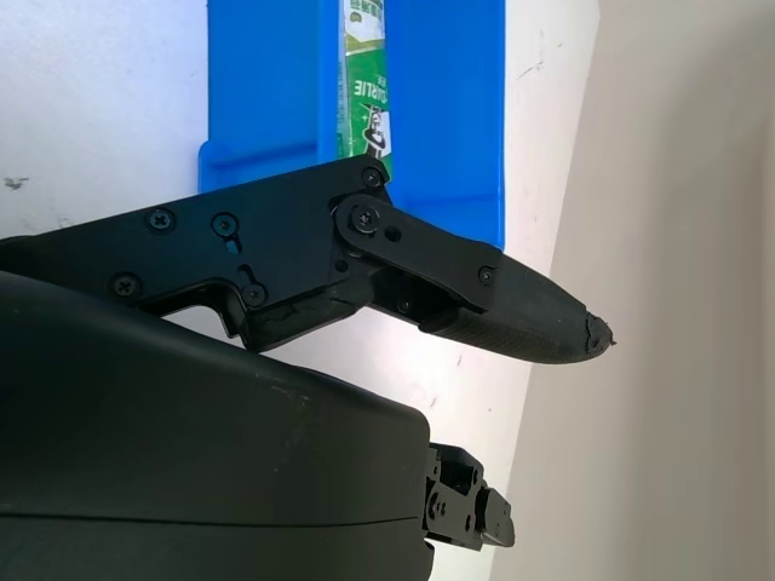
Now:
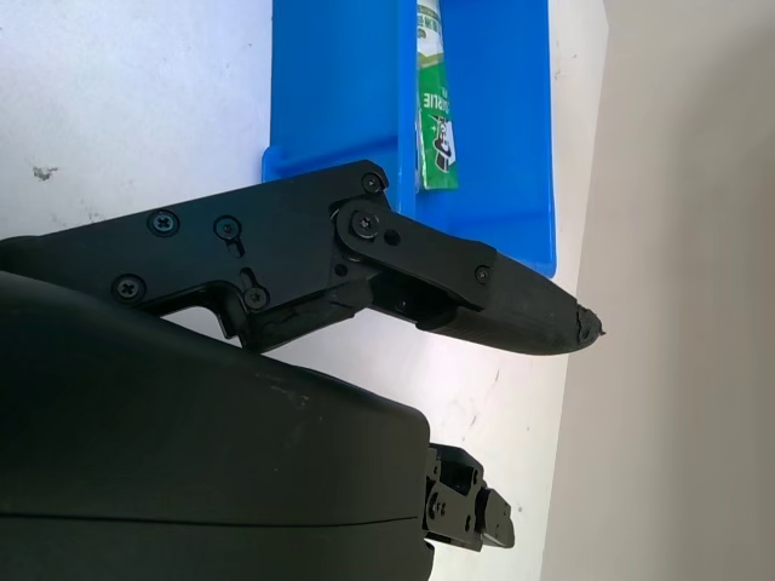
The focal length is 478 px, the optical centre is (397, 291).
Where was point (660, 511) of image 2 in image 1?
[624, 477]
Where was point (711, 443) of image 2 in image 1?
[675, 415]
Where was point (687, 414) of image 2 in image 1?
[654, 387]
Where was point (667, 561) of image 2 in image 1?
[629, 522]
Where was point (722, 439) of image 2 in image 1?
[685, 411]
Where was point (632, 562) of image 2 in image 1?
[596, 524]
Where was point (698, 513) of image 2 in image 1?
[659, 480]
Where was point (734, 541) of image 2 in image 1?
[690, 504]
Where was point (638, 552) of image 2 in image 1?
[602, 515]
